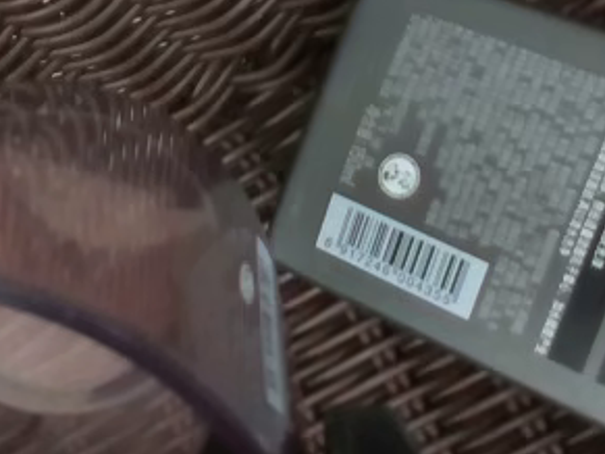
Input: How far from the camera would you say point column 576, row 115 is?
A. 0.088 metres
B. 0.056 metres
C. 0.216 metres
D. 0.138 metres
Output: C.
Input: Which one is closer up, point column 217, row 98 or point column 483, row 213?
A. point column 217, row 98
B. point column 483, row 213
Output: B.
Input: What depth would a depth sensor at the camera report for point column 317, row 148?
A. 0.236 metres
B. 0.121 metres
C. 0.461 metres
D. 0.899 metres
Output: A.
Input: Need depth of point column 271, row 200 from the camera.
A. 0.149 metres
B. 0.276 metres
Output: B.
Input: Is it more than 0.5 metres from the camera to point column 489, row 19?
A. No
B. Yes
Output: A.
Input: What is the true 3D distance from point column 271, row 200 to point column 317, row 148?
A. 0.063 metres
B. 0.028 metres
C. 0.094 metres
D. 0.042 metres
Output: D.
